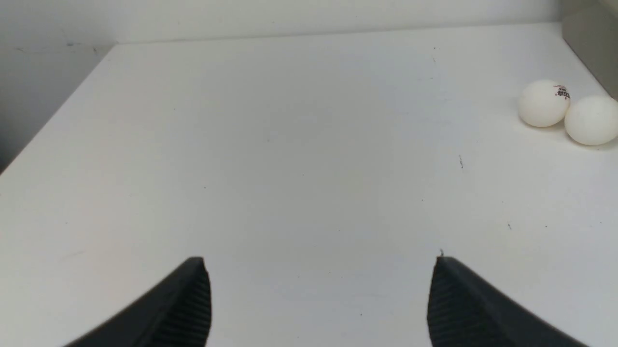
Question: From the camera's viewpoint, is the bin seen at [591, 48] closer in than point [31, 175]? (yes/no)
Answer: No.

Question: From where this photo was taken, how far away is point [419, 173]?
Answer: 34.6 centimeters or so.

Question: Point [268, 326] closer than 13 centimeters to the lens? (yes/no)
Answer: No.

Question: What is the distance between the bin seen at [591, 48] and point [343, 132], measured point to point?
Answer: 25.7 centimeters

